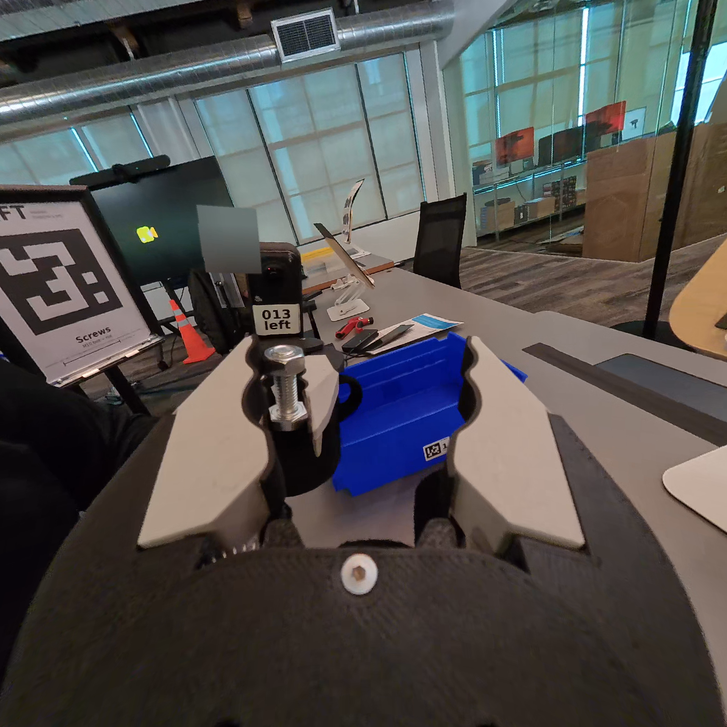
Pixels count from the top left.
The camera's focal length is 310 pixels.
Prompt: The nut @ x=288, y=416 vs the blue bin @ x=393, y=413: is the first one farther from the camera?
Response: no

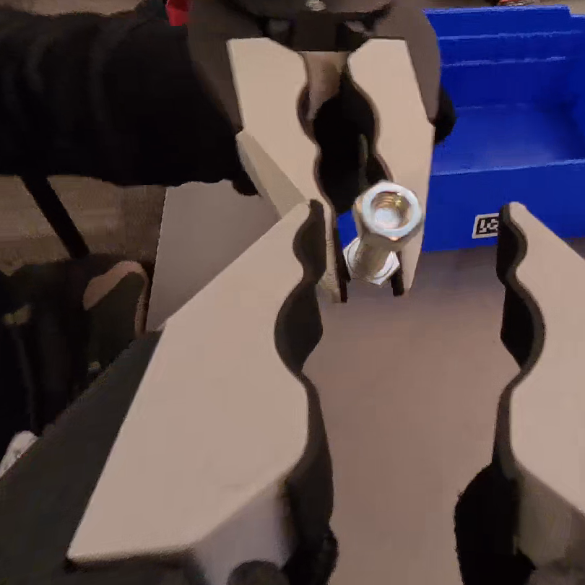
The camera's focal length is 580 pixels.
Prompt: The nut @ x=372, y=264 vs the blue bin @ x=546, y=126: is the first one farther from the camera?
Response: no

